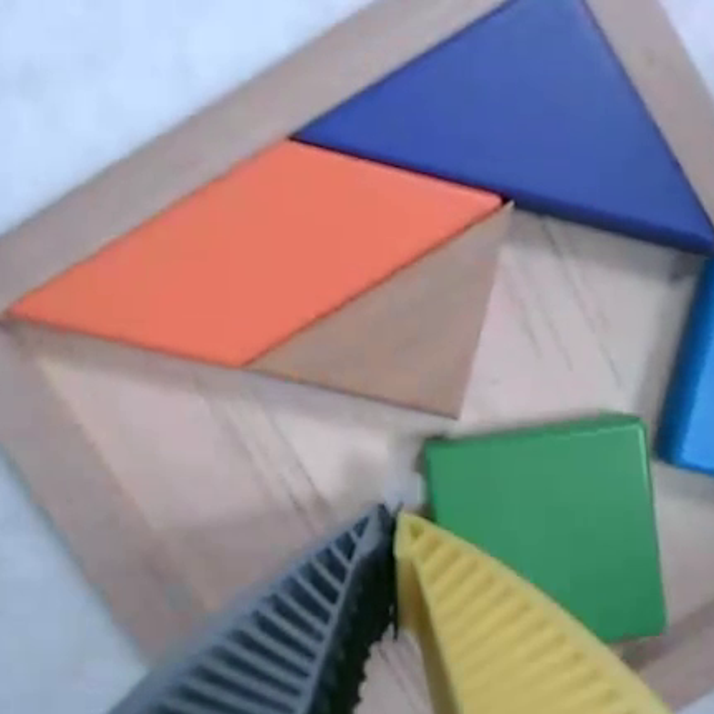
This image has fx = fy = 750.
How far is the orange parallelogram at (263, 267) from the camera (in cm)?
10.9
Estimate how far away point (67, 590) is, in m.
0.129
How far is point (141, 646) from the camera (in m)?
0.123
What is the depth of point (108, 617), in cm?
12.9
